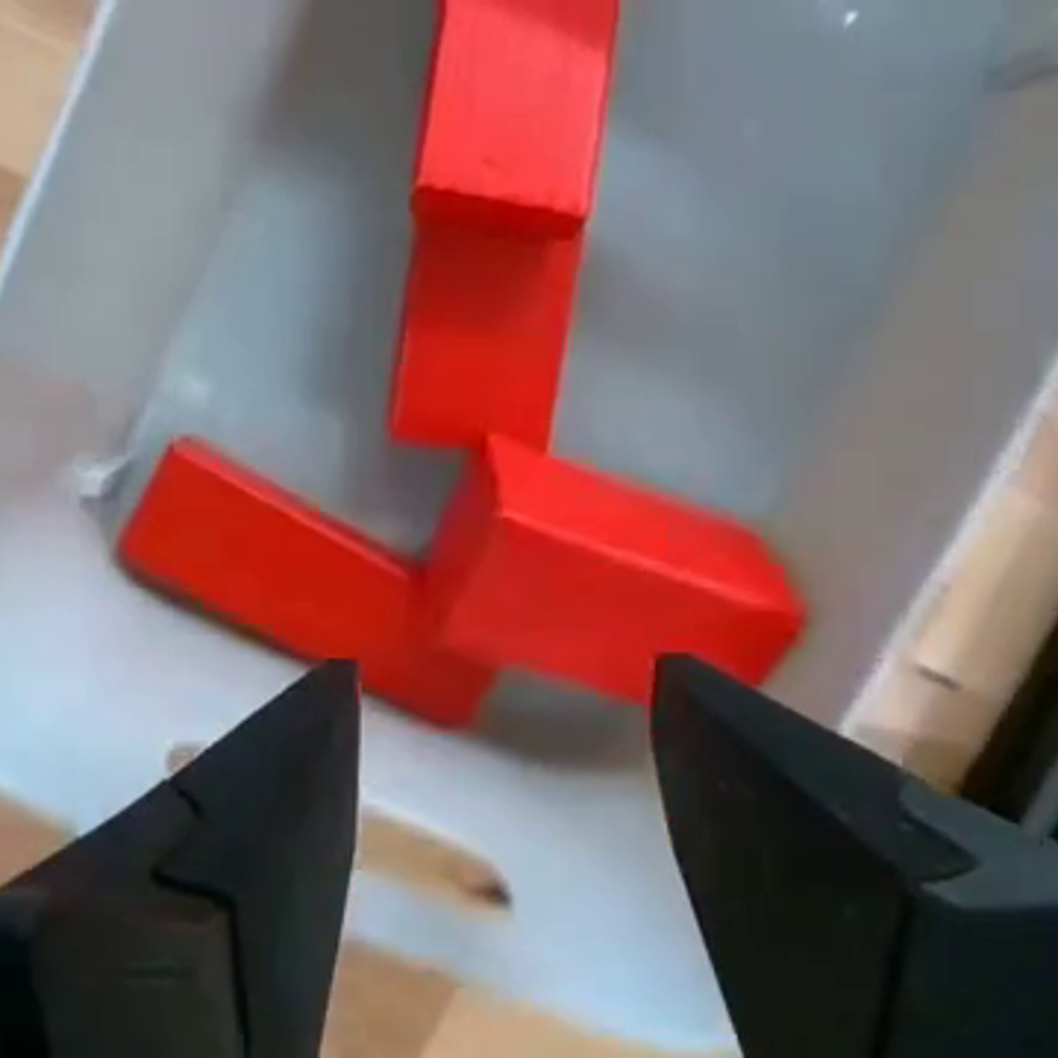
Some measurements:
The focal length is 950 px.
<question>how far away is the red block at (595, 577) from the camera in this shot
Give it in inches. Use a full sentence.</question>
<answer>Along the camera's viewing axis, the red block at (595, 577) is 6.4in out.</answer>
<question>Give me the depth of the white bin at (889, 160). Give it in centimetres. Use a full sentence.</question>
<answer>The white bin at (889, 160) sits 18.8cm from the camera.</answer>
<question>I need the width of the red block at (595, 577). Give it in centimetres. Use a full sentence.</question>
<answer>For the red block at (595, 577), the width is 3.7cm.</answer>
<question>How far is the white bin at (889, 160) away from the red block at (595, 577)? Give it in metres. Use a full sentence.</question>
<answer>The direct distance between the white bin at (889, 160) and the red block at (595, 577) works out to 0.107m.</answer>
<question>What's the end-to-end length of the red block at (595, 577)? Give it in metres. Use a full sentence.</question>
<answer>The maximum extent of the red block at (595, 577) is roughly 0.066m.</answer>
